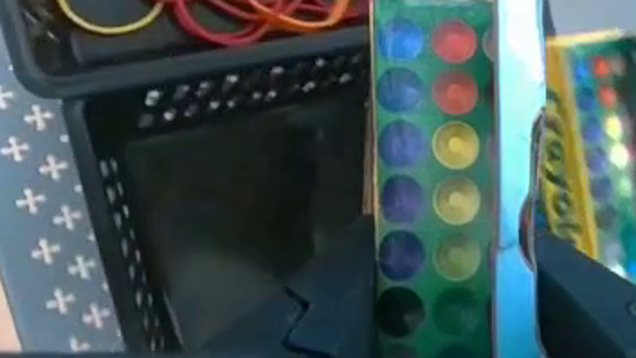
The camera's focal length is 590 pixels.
Seen from the camera, which is farther off, point (386, 189) or point (222, 0)?
Answer:
Point (222, 0).
What's the distance to point (424, 80) from the camera position, in cm?
Answer:
That's 8.5cm.
What's the z-distance of point (483, 78) from the camera, in cm?
Answer:
8.3cm from the camera.
Where along the depth axis is point (110, 42), counting from the camera, in cm?
Answer:
That's 19.3cm.
Is point (597, 51) located more distant from the camera compared to point (336, 69)? Reply YES or NO.
Answer:
NO
how far apart point (336, 69) and point (597, 51)
In cm, please.
Answer:
The distance is about 9.1cm.
How far apart are point (424, 80) and point (483, 78) in real space, point to point, in cm?
Answer:
About 0.9cm.
